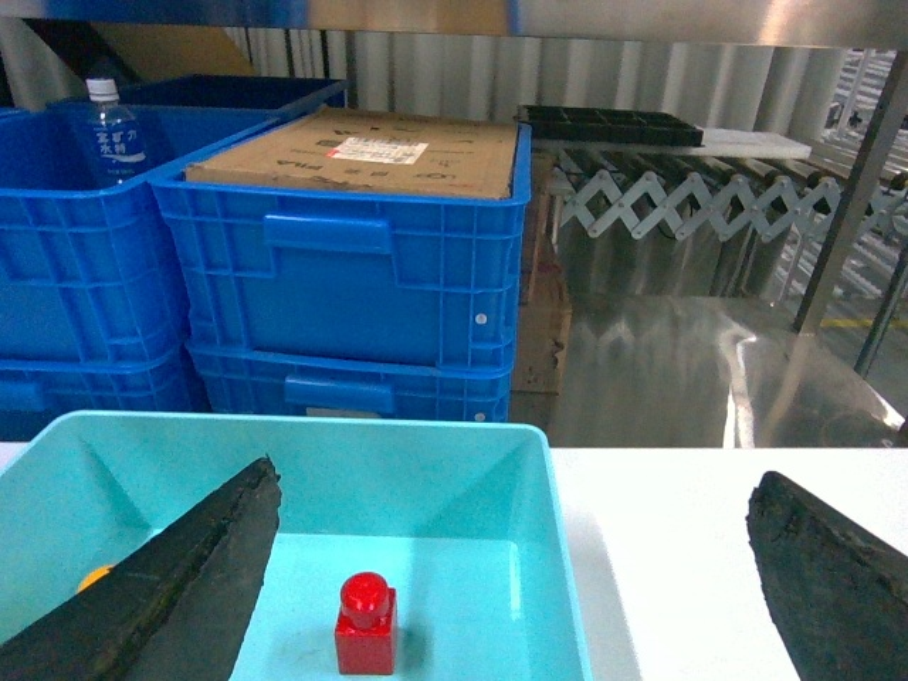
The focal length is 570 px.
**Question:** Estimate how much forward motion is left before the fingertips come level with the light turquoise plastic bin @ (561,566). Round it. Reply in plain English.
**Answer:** Along the tool axis, the light turquoise plastic bin @ (561,566) sits beyond the tool tip by 11 cm.

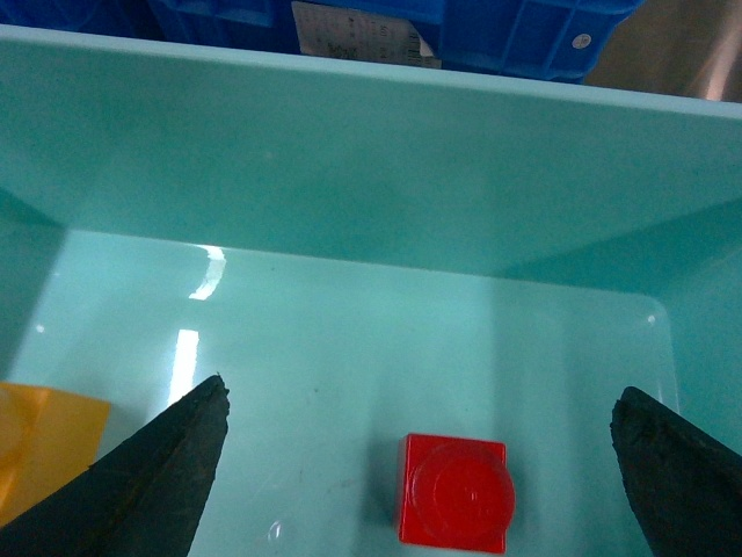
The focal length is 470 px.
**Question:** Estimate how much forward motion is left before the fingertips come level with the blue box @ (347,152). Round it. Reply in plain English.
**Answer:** Along the tool axis, the blue box @ (347,152) sits beyond the tool tip by 7 cm.

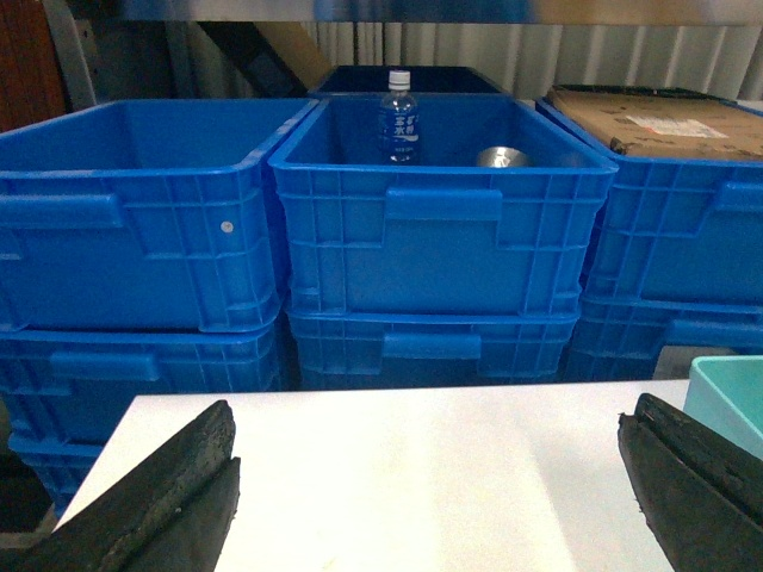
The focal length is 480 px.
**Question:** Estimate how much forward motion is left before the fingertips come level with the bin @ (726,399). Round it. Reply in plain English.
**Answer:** Along the tool axis, the bin @ (726,399) sits beyond the tool tip by 17 cm.

